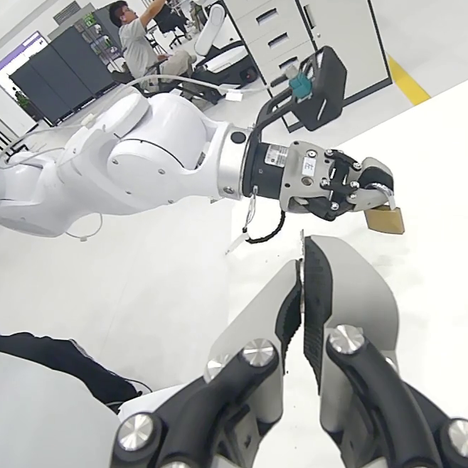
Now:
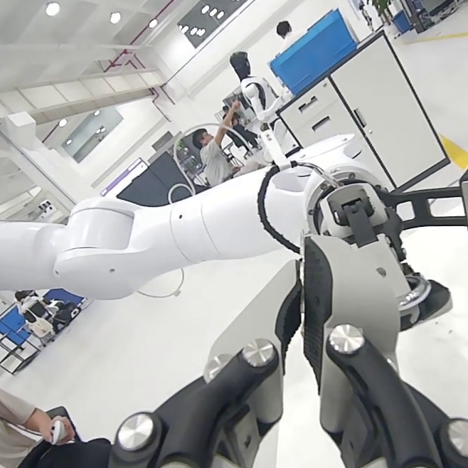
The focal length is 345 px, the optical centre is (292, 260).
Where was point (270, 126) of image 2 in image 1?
[205, 11]
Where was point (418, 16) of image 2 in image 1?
out of view
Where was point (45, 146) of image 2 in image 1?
out of view
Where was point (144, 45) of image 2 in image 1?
out of view
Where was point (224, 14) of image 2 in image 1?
out of view
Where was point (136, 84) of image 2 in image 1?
out of view
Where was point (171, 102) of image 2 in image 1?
out of view
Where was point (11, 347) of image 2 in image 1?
out of view
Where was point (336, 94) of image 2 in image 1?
out of view
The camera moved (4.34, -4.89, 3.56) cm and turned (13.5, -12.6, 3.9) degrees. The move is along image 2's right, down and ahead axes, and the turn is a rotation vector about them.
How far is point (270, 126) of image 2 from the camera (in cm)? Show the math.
Match in image 1: (205, 11)
Lens distortion: too large to triangulate
Estimated depth: about 210.7 cm
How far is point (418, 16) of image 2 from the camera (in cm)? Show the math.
Match in image 1: out of view, so can't triangulate
Estimated depth: about 552.5 cm
